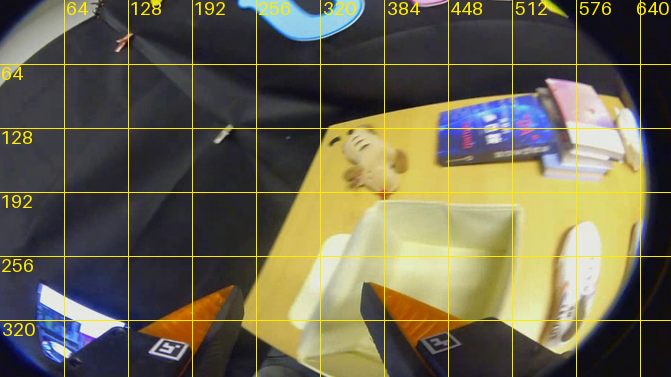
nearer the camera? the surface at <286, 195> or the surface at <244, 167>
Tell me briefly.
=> The surface at <244, 167> is nearer.
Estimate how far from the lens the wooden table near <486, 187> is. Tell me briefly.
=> That's 41.4 cm.
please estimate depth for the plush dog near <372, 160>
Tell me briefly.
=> It's about 56.1 cm away.
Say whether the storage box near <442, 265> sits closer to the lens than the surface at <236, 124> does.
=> Yes
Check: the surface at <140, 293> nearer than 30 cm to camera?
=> No
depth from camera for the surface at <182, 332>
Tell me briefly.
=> About 7.1 cm.
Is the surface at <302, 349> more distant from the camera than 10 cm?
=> Yes
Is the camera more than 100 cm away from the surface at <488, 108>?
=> No
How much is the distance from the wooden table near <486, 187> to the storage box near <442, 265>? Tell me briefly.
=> Roughly 19.7 cm.
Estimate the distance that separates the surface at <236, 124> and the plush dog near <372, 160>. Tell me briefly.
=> I get 69.6 cm.
